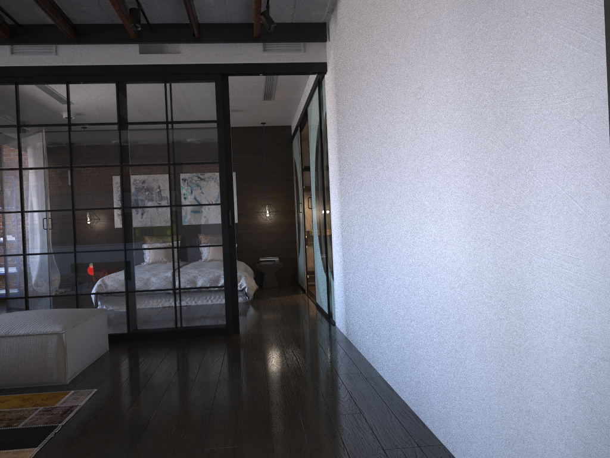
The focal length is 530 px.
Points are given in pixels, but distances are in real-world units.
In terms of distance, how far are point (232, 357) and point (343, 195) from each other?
1.55 meters

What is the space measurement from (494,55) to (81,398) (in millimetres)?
2780

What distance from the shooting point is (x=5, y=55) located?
15.0 feet

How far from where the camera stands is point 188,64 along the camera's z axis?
474 centimetres

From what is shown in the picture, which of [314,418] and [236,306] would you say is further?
[236,306]

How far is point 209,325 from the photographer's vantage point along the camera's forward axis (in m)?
4.78

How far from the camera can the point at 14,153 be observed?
15.1 ft

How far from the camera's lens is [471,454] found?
75.4 inches

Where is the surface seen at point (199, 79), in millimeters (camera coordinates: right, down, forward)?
(-948, -1376, 4762)

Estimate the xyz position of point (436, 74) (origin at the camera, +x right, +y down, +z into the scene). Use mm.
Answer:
(522, -625, 2089)

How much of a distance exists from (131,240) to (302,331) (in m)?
1.74

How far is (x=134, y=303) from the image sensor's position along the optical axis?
4.71m

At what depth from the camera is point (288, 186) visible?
9.08 m

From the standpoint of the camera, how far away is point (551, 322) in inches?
53.5

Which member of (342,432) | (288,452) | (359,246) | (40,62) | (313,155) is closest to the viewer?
(288,452)

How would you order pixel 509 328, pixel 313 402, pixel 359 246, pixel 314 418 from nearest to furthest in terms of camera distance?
pixel 509 328
pixel 314 418
pixel 313 402
pixel 359 246

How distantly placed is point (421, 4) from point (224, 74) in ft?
9.50

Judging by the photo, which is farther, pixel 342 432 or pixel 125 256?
pixel 125 256

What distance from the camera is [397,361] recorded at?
287 cm

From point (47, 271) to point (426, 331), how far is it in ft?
11.9

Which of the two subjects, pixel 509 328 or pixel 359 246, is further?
pixel 359 246

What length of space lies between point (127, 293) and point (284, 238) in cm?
457

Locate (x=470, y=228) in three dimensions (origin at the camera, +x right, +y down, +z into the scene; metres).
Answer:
(0.57, -0.02, 1.84)
